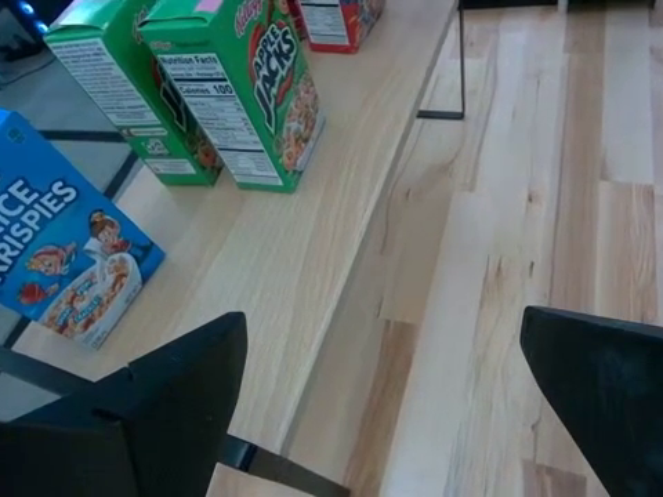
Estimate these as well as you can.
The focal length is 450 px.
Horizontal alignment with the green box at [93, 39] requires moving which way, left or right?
left
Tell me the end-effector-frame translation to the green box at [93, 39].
138 mm to the left; 81 mm up; 154 mm forward
